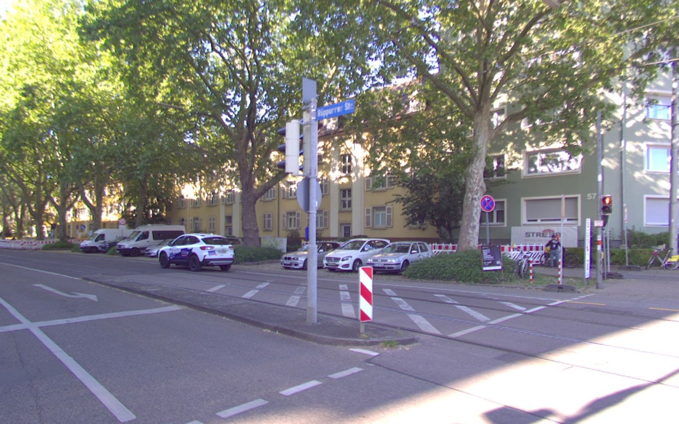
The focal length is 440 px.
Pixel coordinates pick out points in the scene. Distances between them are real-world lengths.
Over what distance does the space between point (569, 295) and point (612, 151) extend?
15.4m

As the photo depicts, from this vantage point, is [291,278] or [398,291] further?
[291,278]

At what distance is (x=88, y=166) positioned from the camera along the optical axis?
31.2m

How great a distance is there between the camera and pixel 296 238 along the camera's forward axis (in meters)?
37.9

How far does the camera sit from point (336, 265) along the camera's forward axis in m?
20.5

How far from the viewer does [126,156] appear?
32822 mm

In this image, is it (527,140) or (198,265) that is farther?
(527,140)

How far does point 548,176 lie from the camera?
88.5 feet

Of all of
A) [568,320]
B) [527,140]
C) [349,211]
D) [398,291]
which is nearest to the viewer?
[568,320]

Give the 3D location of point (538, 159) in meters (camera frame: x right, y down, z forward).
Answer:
(11.92, -3.02, 27.76)

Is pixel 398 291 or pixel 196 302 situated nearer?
pixel 196 302

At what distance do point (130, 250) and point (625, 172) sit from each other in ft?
112

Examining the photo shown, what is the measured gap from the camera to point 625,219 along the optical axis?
83.1 ft

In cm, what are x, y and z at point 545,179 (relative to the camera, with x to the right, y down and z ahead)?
(1204, -182, 2707)

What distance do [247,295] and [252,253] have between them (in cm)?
1442

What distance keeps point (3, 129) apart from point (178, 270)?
4204cm

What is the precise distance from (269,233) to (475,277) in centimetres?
3029

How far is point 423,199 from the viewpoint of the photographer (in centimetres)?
2673

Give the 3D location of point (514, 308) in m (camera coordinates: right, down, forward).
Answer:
(3.82, 2.08, 9.95)

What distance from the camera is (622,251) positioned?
21.8 metres

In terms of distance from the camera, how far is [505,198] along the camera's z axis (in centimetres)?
2855

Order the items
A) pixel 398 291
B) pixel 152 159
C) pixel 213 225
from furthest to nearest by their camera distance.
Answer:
pixel 213 225, pixel 152 159, pixel 398 291

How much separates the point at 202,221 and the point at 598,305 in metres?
46.9
